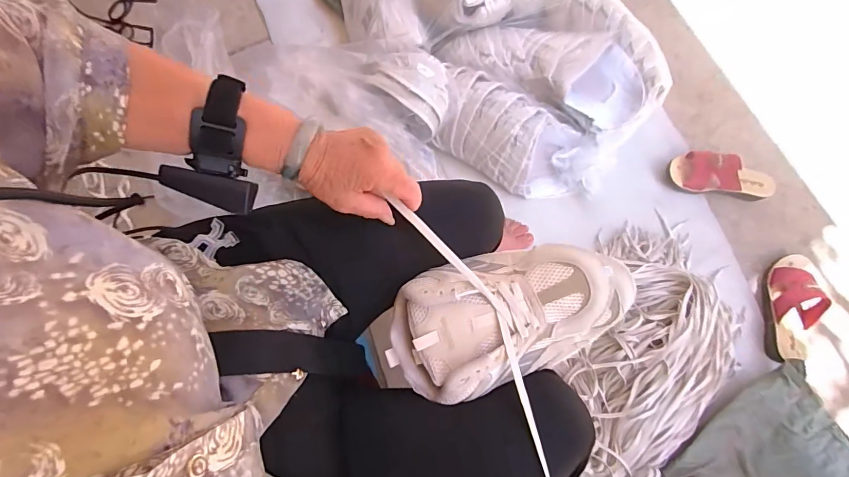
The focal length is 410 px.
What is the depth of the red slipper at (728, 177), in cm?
89.1
